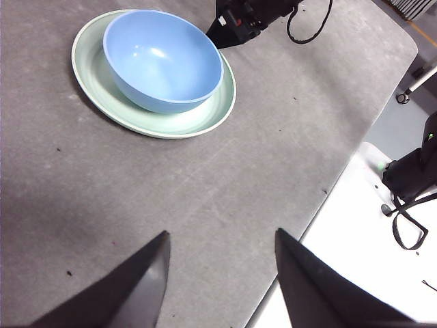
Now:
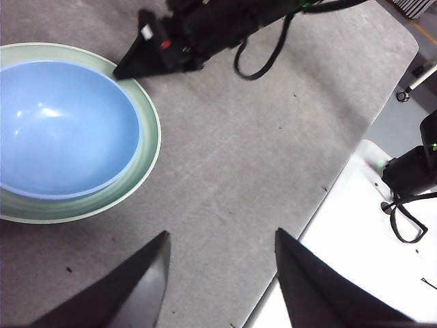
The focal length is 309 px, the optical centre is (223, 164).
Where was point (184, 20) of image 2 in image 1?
moved
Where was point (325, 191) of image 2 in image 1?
[325, 194]
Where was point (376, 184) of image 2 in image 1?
[376, 187]
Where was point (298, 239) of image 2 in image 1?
[298, 240]
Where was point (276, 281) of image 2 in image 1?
[276, 284]
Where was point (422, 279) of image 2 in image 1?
[423, 281]
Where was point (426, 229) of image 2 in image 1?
[426, 231]
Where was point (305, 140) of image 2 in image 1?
[305, 143]
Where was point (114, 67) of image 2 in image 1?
moved
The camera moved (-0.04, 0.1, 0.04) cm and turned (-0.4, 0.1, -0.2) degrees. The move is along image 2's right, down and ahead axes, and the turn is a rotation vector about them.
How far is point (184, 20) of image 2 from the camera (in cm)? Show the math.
In image 1: it moved, so can't triangulate
Estimated depth ≈ 30.4 cm
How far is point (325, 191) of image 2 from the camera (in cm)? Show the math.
In image 1: (325, 194)
Lens distortion: small
Without the rotation = (325, 194) rotated by (0.4, -0.1, 0.2) degrees = (324, 192)
Shift in x = 324 − 325 = -1 px, too small to triangulate
Estimated depth ≈ 42.7 cm
